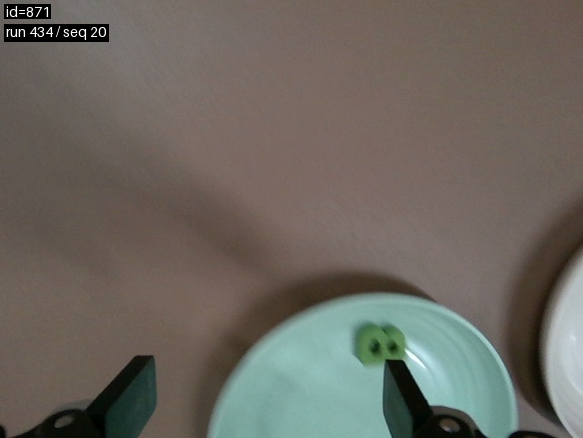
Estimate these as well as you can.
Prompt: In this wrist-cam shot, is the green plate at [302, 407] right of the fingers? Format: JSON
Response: {"estimate": true}

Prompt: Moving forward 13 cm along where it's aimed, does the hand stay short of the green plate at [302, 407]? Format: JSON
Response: {"estimate": false}

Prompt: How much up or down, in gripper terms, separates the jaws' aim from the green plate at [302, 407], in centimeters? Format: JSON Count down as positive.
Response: {"down_cm": 6.3}

